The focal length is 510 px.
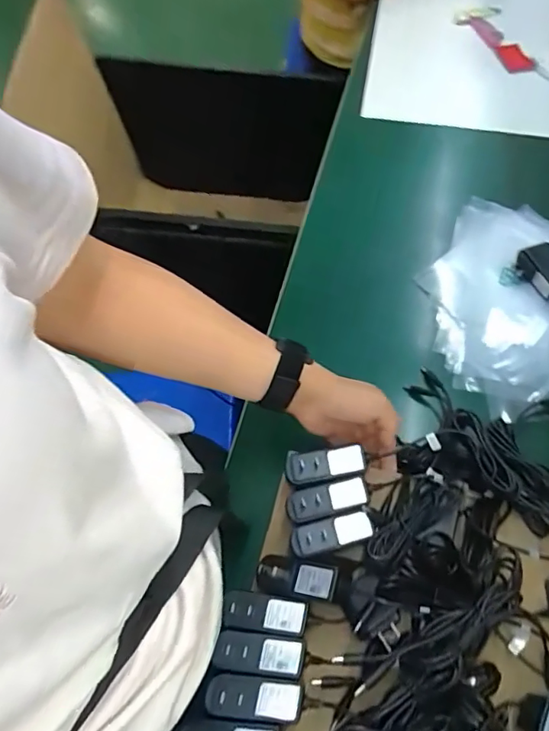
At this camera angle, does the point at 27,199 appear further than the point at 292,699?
No

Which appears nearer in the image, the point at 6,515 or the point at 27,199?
the point at 6,515

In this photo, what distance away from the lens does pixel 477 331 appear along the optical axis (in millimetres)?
562

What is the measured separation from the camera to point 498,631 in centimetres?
38.8

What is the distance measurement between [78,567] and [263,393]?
0.243m

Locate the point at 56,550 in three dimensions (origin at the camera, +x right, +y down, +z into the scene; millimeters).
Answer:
(-76, 73, 217)

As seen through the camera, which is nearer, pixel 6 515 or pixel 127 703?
pixel 6 515

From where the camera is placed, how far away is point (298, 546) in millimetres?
428

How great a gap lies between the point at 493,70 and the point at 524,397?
0.669m

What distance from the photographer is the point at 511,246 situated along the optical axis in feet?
2.026

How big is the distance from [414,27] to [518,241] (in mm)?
569

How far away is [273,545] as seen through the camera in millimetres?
456

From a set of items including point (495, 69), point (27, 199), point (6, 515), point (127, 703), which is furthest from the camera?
point (495, 69)

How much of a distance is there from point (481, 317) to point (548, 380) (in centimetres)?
10.8

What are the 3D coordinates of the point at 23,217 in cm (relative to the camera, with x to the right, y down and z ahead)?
(-11.5, -7.3, 29.6)

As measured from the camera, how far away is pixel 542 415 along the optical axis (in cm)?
49.5

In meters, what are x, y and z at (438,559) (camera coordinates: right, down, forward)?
(0.154, 0.173, 0.417)

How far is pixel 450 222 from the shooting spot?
671mm

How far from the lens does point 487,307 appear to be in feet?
1.891

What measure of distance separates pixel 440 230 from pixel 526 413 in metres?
0.303

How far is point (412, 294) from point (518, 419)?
8.25 inches

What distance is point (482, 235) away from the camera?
0.640 meters

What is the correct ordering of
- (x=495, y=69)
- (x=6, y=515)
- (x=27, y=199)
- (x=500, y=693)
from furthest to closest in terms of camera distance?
1. (x=495, y=69)
2. (x=500, y=693)
3. (x=27, y=199)
4. (x=6, y=515)
